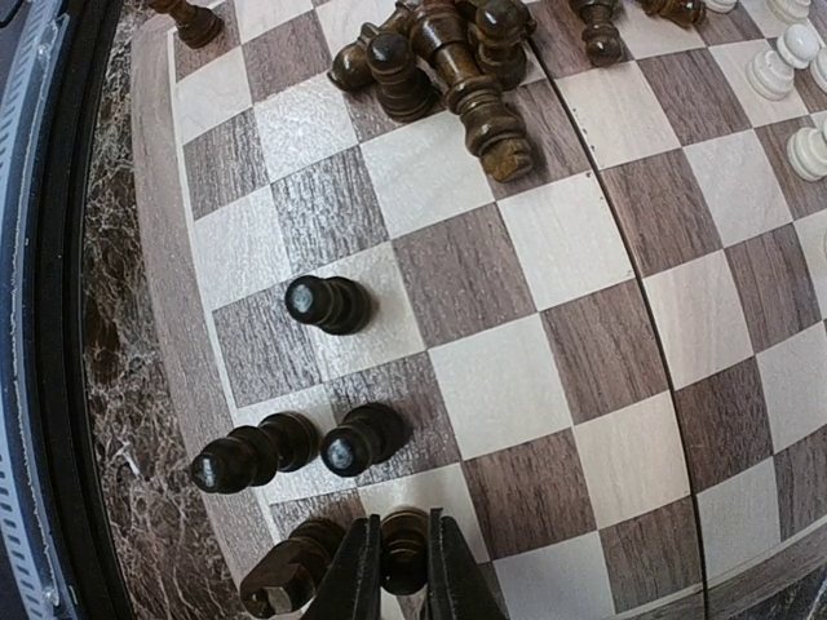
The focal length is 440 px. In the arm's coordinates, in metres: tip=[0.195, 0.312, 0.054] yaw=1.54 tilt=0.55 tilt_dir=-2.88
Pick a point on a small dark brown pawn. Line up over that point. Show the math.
Small dark brown pawn: pixel (406, 89)
Going straight down, the gripper lands at: (414, 509)
Offset right in the image ≈ 0.001 m
Offset up in the image ≈ 0.110 m
Image right, in the arm's axes = (cos(yaw), sin(yaw)) = (cos(1.54), sin(1.54)) = (0.031, 1.000)
Image up, in the arm's axes = (-sin(yaw), cos(yaw)) = (-1.000, 0.031)
Move = offset right × image right + offset up × image up = 0.001 × (0.031, 1.000) + 0.110 × (-1.000, 0.031) = (-0.110, 0.004) m
Goal = tip + move = (0.195, 0.312) + (-0.110, 0.004) = (0.085, 0.316) m
Distance to move = √((-0.110)² + 0.004²) = 0.110 m
Lined up before moving (within 0.02 m)? 0.110 ≥ 0.02, so no
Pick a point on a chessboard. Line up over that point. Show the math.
Chessboard: pixel (596, 336)
Going straight down, the gripper lands at: (414, 509)
Offset right in the image ≈ 0.047 m
Offset up in the image ≈ 0.046 m
Image right, in the arm's axes = (cos(yaw), sin(yaw)) = (cos(1.54), sin(1.54)) = (0.031, 1.000)
Image up, in the arm's axes = (-sin(yaw), cos(yaw)) = (-1.000, 0.031)
Move = offset right × image right + offset up × image up = 0.047 × (0.031, 1.000) + 0.046 × (-1.000, 0.031) = (-0.045, 0.048) m
Goal = tip + move = (0.195, 0.312) + (-0.045, 0.048) = (0.150, 0.360) m
Distance to move = √((-0.045)² + 0.048²) = 0.066 m
Lined up before moving (within 0.02 m)? 0.066 ≥ 0.02, so no
